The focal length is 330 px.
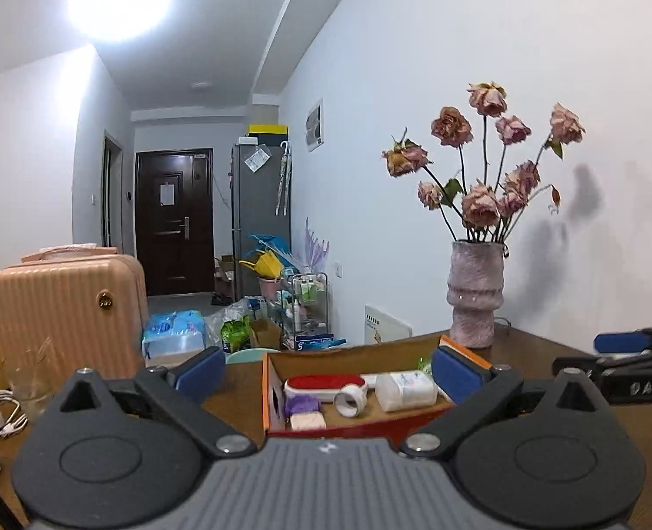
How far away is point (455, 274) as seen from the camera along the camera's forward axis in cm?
67.7

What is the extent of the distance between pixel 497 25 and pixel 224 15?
2263 mm

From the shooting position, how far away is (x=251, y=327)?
2.485 metres

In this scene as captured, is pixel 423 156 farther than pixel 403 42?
No

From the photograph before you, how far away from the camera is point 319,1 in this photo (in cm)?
171.1

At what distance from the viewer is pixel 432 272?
1172mm

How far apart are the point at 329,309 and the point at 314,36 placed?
86.66 inches

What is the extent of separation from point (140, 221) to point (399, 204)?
4123mm

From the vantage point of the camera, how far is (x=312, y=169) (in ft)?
8.002

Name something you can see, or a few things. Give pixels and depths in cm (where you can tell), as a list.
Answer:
- box (266, 387): 39.6 cm
- glass (26, 384)
- pink suitcase (65, 310): 38.0 cm
- charger cable (1, 409)
- brush (322, 381): 49.7 cm

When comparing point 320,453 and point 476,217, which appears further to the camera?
point 476,217

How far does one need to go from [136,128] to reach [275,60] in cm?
264.0

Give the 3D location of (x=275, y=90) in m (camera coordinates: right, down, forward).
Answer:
(-0.595, -2.022, 3.361)

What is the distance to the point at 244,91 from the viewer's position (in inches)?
142.70

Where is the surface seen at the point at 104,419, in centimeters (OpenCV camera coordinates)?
(-5.2, 3.6, 5.6)

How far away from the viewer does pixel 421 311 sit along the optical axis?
1253mm

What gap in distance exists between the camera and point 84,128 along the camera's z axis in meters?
2.103

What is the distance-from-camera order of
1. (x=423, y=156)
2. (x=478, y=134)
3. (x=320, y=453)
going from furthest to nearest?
(x=478, y=134) → (x=423, y=156) → (x=320, y=453)
